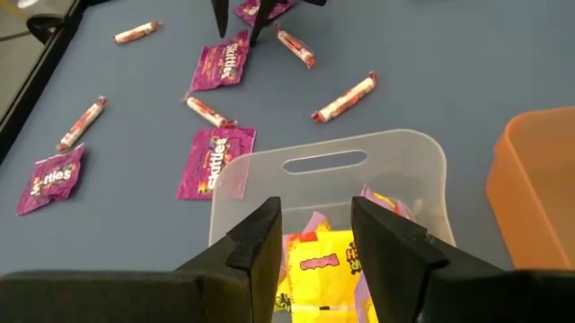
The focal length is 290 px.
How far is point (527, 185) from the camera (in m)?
0.155
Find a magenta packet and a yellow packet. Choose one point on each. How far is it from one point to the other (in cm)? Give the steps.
Magenta packet: at (218, 72), depth ≈ 36.0 cm
Yellow packet: at (324, 267), depth ≈ 17.9 cm
Gap in the image plane ≈ 20.9 cm
Depth gap = 36.0 - 17.9 = 18.1 cm
Straight-line distance = sqrt(gap in the image plane^2 + depth gap^2) = sqrt(20.9^2 + 18.1^2) = 27.6 cm
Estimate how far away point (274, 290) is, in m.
0.087
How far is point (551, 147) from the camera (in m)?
0.196
